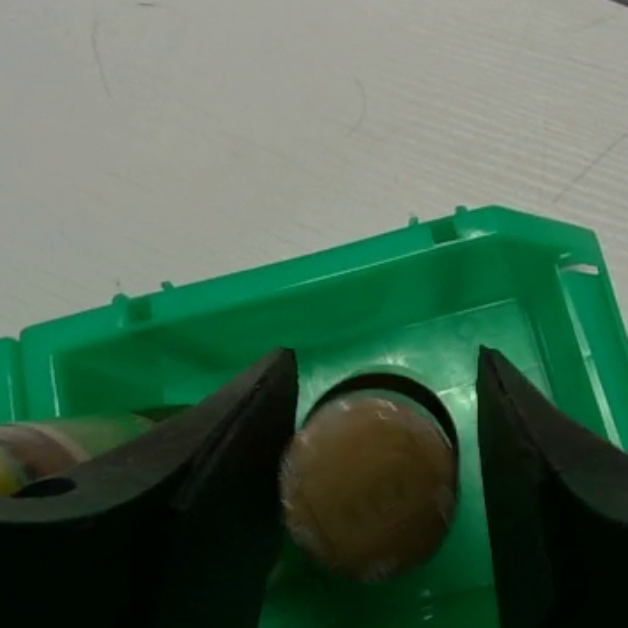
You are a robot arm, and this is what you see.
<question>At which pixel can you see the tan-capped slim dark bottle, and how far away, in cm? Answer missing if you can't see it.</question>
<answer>x=370, y=482, 10.5cm</answer>
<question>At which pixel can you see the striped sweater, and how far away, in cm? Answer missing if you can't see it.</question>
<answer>missing</answer>
